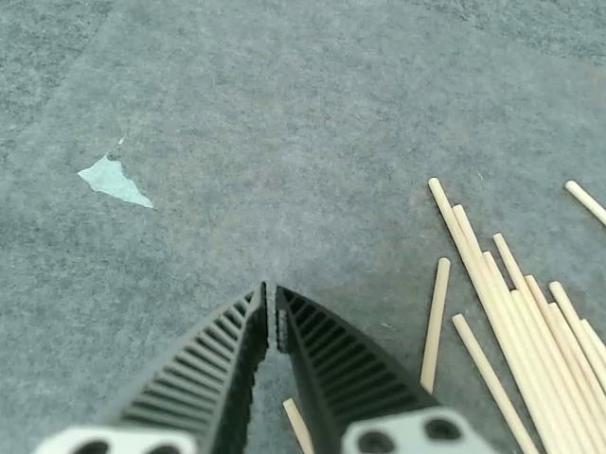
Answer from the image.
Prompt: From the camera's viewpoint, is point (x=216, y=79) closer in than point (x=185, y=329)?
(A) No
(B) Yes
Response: A

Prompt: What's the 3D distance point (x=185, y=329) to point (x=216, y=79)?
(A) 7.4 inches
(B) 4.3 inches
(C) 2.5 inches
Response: B

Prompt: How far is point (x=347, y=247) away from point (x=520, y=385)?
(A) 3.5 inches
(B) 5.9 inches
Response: A

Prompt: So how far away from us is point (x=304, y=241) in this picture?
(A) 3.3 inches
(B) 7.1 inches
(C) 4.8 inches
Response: B

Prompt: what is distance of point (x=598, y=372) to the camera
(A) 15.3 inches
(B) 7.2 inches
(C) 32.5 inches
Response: B

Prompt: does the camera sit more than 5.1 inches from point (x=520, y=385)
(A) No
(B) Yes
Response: B

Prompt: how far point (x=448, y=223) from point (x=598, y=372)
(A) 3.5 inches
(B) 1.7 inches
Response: A

